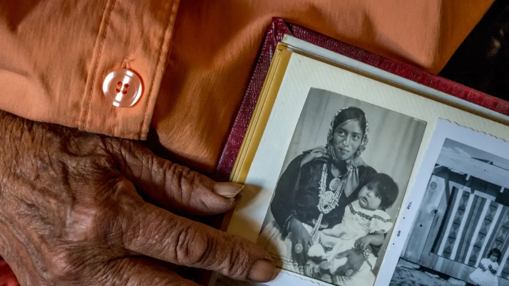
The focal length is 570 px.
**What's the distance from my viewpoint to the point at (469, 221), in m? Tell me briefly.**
0.287m, roughly.

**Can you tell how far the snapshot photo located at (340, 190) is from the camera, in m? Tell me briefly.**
The depth is 0.284m.

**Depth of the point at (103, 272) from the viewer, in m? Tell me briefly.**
I'd estimate 0.277m.

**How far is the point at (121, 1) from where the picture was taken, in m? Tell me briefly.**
0.251m from the camera.

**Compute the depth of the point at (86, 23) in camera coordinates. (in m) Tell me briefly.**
0.252m or so.

